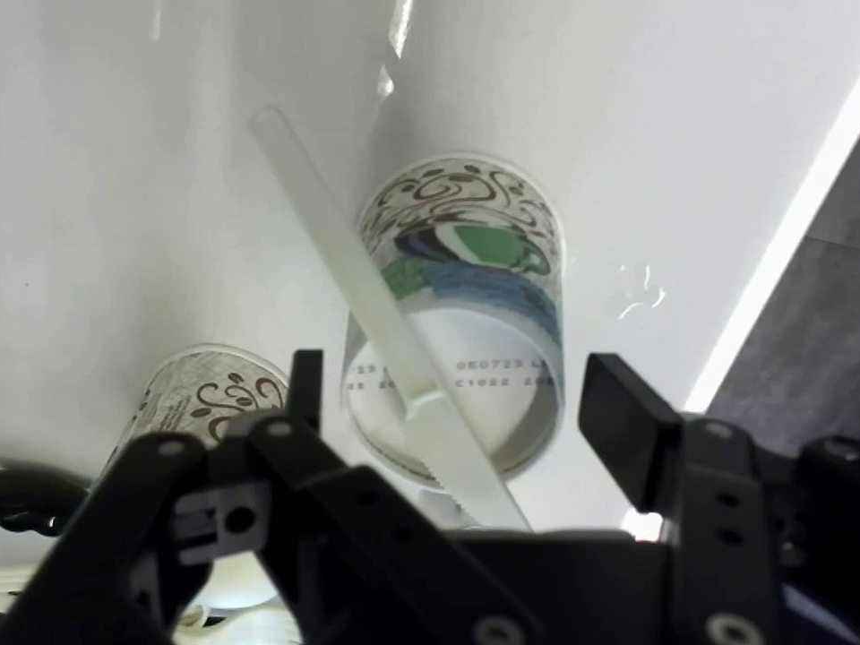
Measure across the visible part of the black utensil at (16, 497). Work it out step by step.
Real span ≈ 3.6 cm
Opposite edges: (12, 530), (20, 469)
Span in the image = √((20 - 12)² + (530 - 469)²) = 62 px
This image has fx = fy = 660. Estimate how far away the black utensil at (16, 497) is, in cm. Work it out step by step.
Depth = focal length × real span / span in the image = 660 × 3.6 / 62 = 38.3 cm
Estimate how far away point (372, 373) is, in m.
0.179
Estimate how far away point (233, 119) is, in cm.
27.0
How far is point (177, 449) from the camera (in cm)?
11.2
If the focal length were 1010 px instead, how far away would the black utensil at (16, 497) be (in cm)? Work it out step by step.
Depth = focal length × real span / span in the image = 1010 × 3.6 / 62 = 58.6 cm
